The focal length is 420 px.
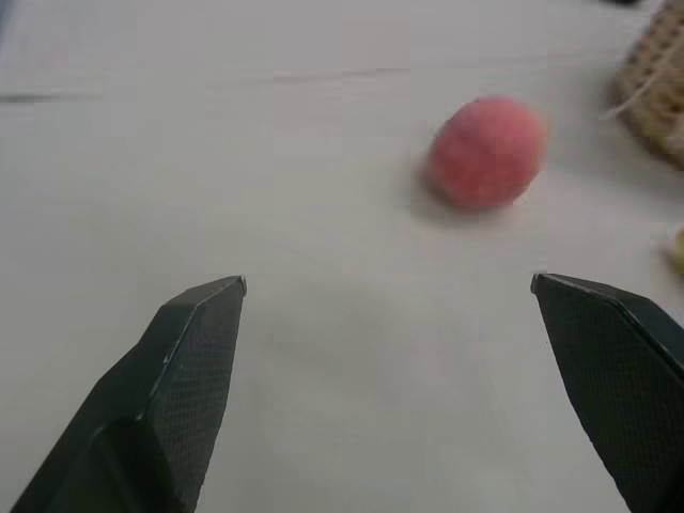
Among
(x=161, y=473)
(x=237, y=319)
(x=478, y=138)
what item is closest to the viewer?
(x=161, y=473)

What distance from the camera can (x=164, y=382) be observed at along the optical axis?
0.060 metres

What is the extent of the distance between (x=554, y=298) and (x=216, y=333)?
0.239ft

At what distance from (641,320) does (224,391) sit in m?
0.077

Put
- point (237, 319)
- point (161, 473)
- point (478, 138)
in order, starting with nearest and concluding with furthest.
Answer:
point (161, 473)
point (237, 319)
point (478, 138)

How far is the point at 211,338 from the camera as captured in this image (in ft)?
0.254

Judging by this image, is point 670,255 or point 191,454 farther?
point 670,255

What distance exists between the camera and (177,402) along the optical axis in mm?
63

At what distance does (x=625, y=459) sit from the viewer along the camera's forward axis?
6.9 centimetres

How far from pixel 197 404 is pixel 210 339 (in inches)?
0.47

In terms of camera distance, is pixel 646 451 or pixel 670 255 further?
pixel 670 255

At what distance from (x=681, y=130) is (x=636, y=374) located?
11.06 inches

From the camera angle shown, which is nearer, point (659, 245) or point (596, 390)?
point (596, 390)

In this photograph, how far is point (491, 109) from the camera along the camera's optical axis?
0.717 feet

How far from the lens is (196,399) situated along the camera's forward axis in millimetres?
69

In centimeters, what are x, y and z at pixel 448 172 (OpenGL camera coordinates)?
(5.8, 4.6, -22.9)

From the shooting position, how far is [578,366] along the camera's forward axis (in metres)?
0.084

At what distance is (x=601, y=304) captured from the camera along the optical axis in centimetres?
7.5

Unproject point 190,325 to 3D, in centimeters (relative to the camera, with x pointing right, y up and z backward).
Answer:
(-2.5, -1.1, -6.9)

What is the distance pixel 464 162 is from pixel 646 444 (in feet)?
0.586

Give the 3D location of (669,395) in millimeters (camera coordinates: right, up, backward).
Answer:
(47, -20, -60)

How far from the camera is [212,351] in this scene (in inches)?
3.07

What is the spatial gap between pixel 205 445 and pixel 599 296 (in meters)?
0.076
